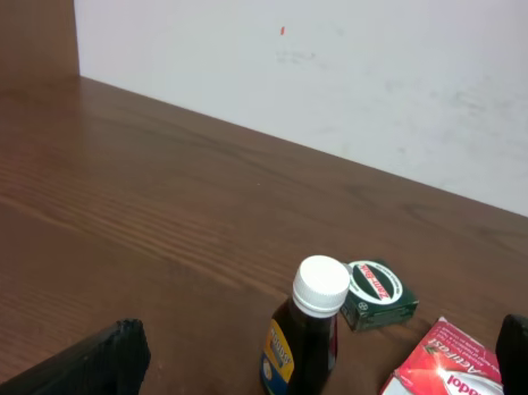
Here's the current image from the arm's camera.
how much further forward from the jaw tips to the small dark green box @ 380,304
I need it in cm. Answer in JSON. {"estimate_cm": 17.4}
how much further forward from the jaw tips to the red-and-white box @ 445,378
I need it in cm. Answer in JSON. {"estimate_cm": 10.6}
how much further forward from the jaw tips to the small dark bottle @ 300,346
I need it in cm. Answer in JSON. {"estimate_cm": 8.1}
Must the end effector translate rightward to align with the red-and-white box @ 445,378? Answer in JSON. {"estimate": true}
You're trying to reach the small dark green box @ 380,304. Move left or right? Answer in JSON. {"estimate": "right"}
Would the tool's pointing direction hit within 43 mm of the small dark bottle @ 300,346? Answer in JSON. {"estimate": false}
